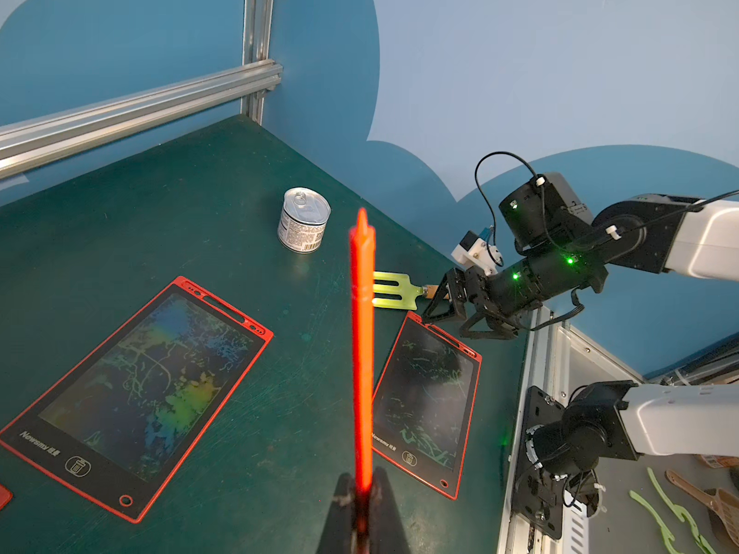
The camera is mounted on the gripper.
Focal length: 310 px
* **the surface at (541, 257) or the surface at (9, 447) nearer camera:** surface at (9, 447)
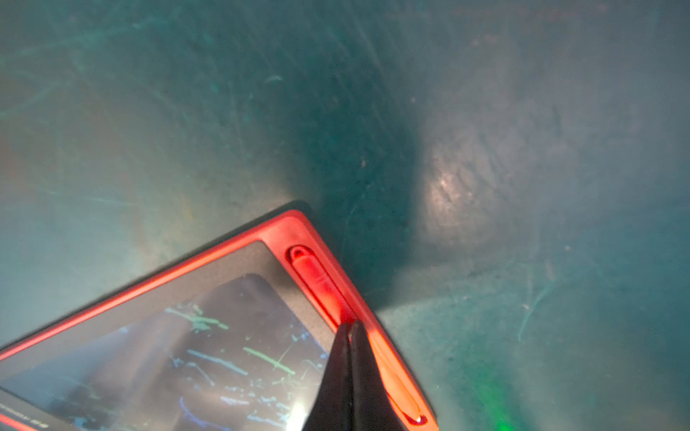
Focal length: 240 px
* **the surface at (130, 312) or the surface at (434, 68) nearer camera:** surface at (434, 68)
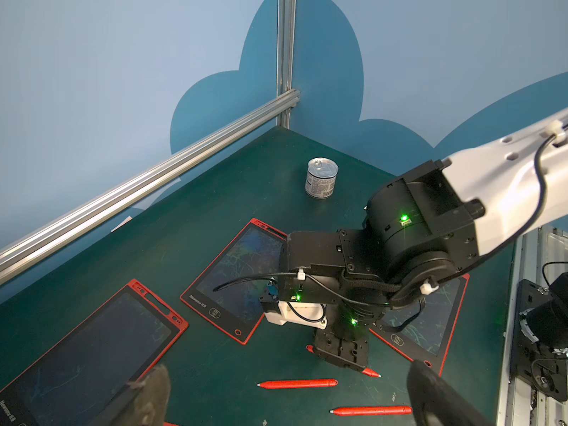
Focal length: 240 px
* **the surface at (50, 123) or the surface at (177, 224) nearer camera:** surface at (50, 123)
